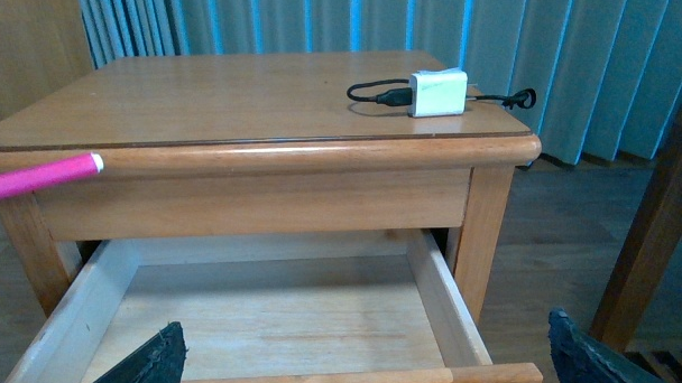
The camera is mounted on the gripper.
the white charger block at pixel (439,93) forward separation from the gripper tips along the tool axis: 33.7 centimetres
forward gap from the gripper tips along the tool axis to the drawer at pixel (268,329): 27.1 centimetres
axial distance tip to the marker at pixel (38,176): 17.9 centimetres
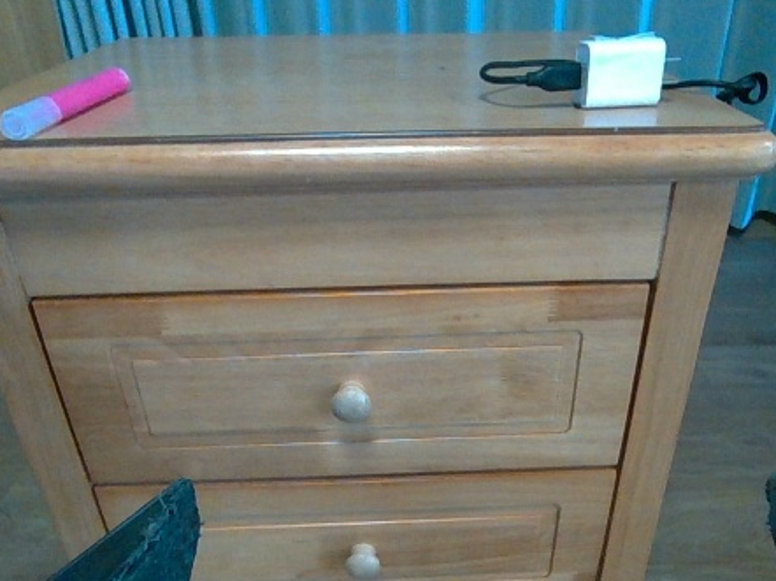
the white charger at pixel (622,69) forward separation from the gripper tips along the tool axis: 35.9 centimetres
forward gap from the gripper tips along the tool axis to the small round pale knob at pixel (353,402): 28.9 centimetres
